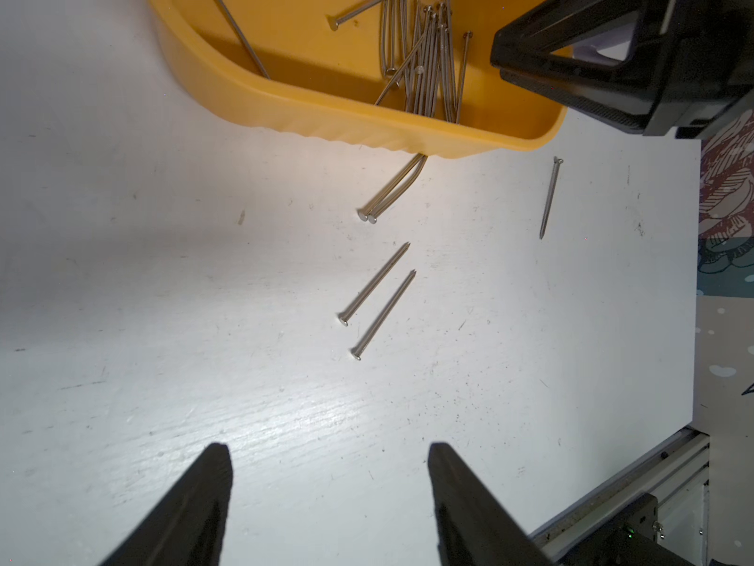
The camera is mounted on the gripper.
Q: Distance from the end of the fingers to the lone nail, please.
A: 321 millimeters.
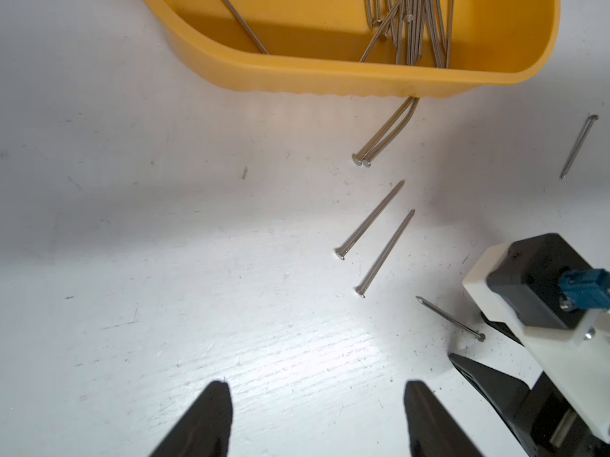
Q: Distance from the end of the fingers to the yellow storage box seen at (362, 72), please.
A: 128 millimeters.
